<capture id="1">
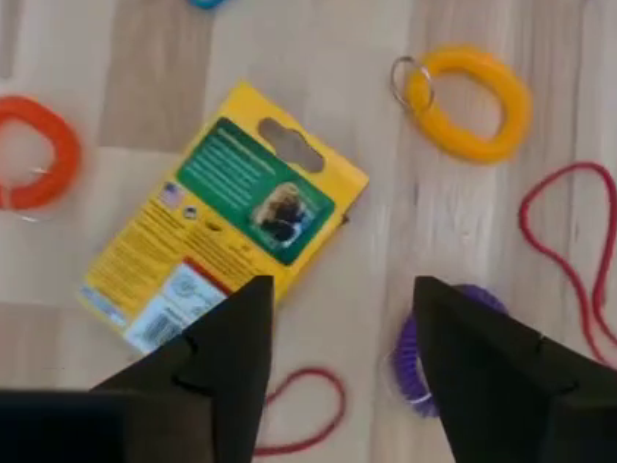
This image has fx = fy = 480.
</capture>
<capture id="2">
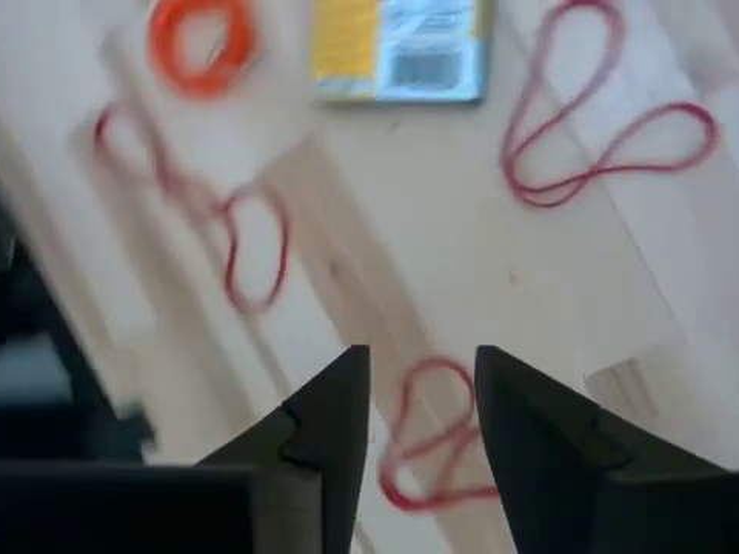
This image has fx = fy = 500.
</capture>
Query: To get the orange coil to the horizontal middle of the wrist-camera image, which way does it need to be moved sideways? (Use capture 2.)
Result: right
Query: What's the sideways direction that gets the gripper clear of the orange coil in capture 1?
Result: right
